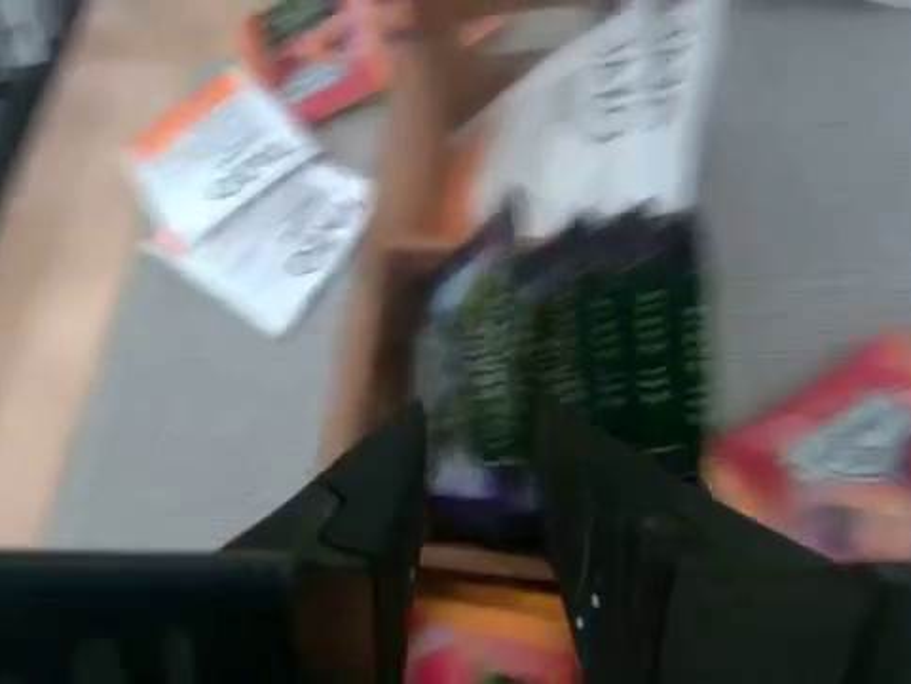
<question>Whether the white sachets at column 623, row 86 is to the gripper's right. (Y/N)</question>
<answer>Y</answer>
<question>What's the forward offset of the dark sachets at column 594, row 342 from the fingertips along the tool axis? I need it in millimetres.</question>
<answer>12</answer>
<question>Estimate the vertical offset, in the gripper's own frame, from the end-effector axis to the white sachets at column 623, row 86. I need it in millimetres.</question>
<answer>60 up</answer>
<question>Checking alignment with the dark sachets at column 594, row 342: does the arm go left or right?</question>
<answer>right</answer>
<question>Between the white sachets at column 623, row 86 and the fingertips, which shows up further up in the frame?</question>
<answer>the white sachets at column 623, row 86</answer>
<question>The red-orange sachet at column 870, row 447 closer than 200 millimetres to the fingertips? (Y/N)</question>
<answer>Y</answer>
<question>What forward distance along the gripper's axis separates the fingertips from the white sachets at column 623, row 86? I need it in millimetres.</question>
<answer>65</answer>
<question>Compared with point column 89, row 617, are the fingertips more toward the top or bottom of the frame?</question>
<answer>top</answer>
